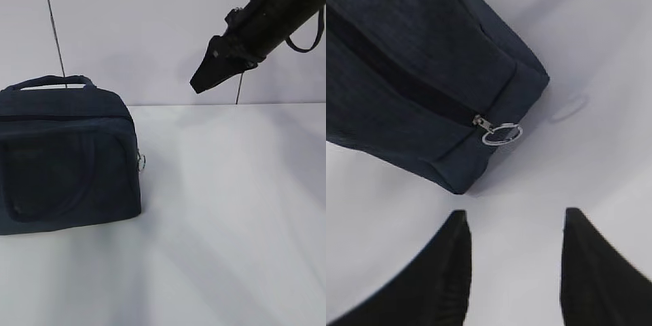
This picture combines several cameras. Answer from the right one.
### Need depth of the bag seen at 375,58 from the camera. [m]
0.213 m

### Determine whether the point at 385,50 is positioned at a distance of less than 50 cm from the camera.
Yep

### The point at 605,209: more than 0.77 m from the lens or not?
Nope

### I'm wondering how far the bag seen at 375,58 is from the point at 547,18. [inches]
7.9 in

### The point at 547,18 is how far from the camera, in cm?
36.0 cm

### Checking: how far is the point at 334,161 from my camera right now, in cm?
41.6 cm

